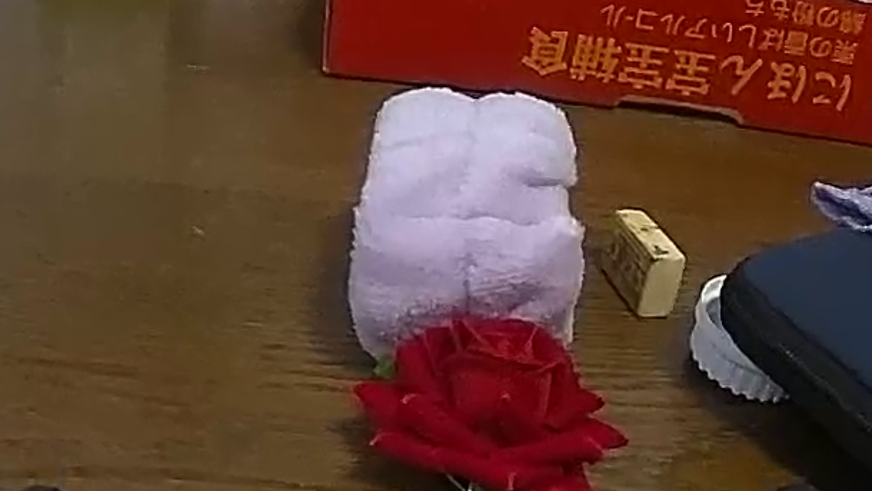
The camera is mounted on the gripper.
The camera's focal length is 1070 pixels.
1. Quick check: is the red rose at (491, 408) too wide for fingers that open to 0.8 inches? Reply YES or NO.
YES
2. Which direction in the image, down or up, should the folded lilac towel at (466, 229) be moved toward the red rose at (491, 408)?
down
